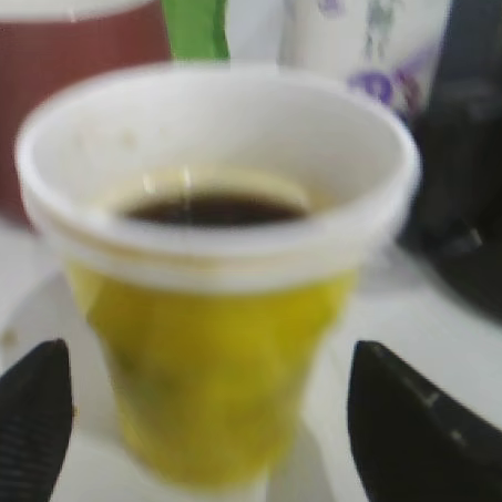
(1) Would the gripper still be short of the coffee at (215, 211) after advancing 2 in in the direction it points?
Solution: No.
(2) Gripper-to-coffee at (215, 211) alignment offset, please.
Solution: Shift it 0.1 in to the right and 1.4 in up.
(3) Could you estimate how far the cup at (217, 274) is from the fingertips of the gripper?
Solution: Something like 2.1 in.
